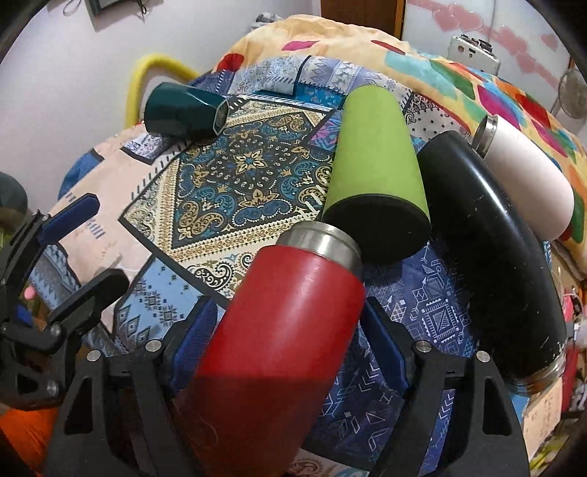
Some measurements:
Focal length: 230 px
**Question:** How far is pixel (x=472, y=183) from me, looking through this camera in millimeters? Return JSON.
**Answer:** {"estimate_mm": 108}

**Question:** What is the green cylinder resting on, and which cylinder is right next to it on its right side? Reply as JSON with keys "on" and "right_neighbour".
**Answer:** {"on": "patterned cloth", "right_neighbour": "black cylinder"}

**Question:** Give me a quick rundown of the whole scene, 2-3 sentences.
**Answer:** Several cylindrical bottles or tumblers in different colours are lying on a table covered with a busy patterned cloth. Black gripper parts come in from the left and bottom edges, around a cylinder in the foreground. The background has a pale wall and a curved yellow object.

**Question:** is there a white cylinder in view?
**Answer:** Yes, at the upper right.

**Question:** How far away from the viewer does pixel (x=97, y=202) sit in millimeters? Return JSON.
**Answer:** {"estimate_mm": 117}

**Question:** Give me the range from the camera to the red cup at pixel (x=283, y=323). Measure in millimeters. Return JSON.
**Answer:** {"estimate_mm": 77}

